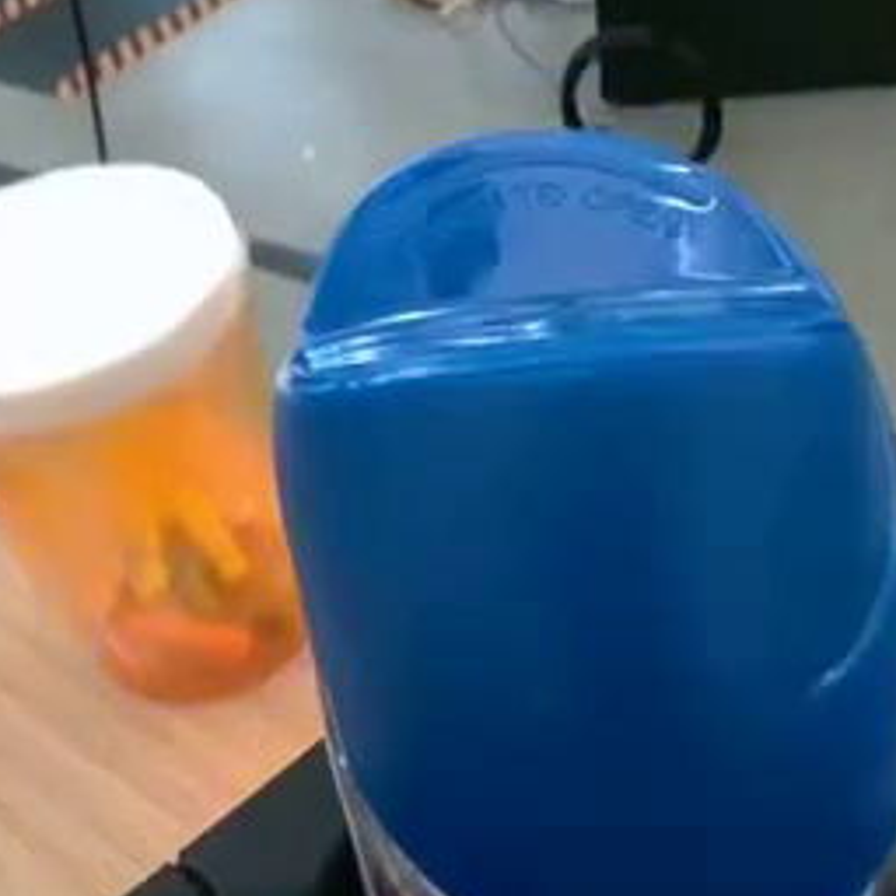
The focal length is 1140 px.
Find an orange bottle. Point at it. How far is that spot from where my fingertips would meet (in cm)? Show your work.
Where the fingertips would meet: pixel (584, 762), depth: about 10.9 cm
Orange bottle: pixel (120, 421), depth: about 13.3 cm
Forward = object depth - fingertip depth = 13.3 - 10.9 = 2.4 cm
Right of the fingertips: about -5.2 cm
Down from the fingertips: about -3.6 cm
Total distance = sqrt(forward^2 + right^2 + down^2) = sqrt(2.4^2 + (-5.2)^2 + (-3.6)^2) = 6.8 cm
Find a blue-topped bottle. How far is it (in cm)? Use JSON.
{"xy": [586, 596], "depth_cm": 6.5}
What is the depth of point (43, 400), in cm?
13.0
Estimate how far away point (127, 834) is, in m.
0.17
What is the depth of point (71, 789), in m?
0.17
